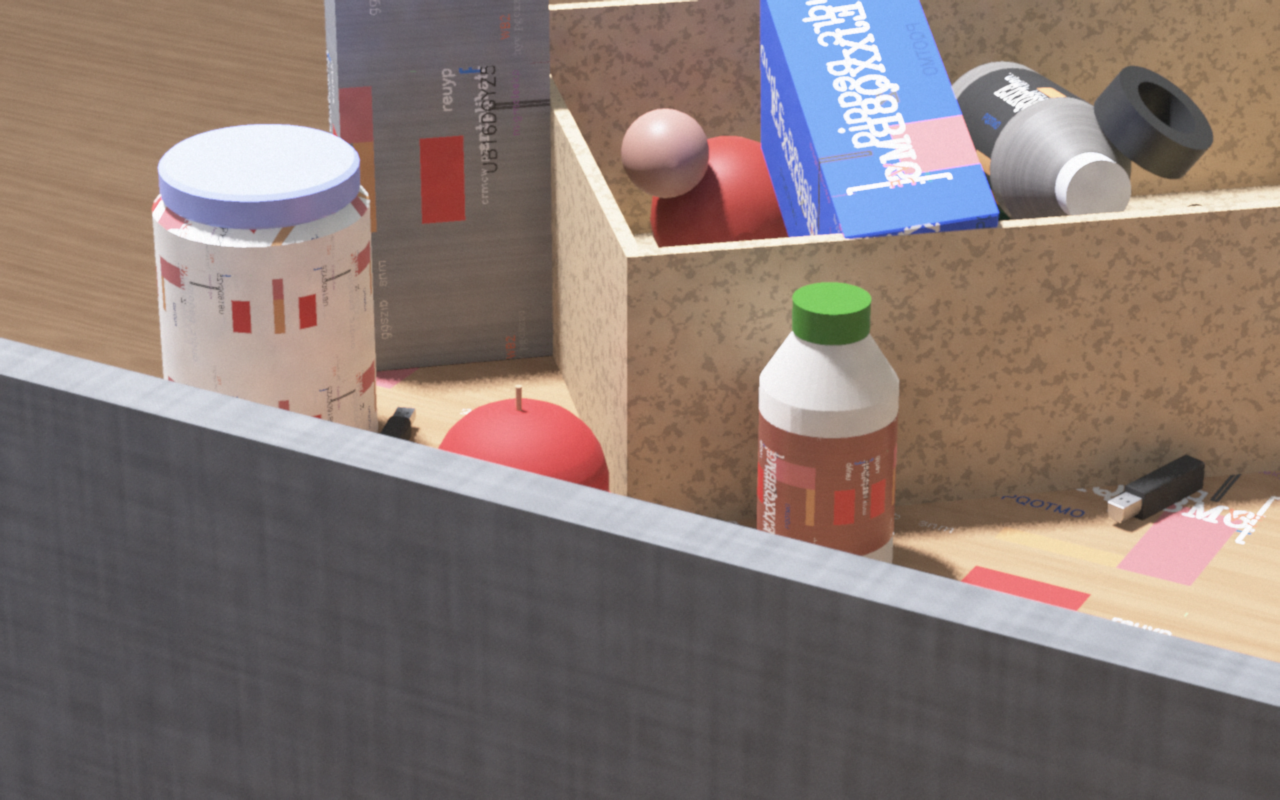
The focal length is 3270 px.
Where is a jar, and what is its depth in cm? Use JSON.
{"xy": [268, 271], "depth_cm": 130.5}
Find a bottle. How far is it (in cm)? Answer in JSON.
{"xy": [829, 428], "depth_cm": 124.1}
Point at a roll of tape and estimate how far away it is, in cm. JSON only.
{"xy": [1153, 122], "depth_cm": 142.8}
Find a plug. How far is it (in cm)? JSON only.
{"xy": [1158, 489], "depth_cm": 132.6}
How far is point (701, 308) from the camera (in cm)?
128.2
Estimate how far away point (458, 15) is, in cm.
138.9
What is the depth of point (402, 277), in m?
1.435
